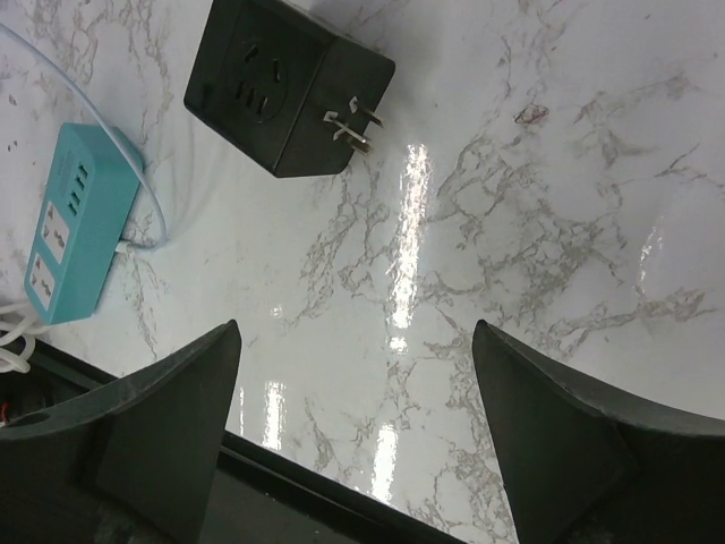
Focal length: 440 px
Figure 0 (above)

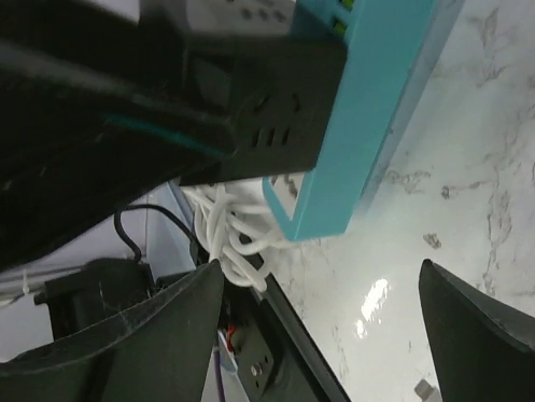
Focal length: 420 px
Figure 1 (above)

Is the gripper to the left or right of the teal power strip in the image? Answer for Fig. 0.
Right.
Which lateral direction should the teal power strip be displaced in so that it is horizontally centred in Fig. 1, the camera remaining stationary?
Left.
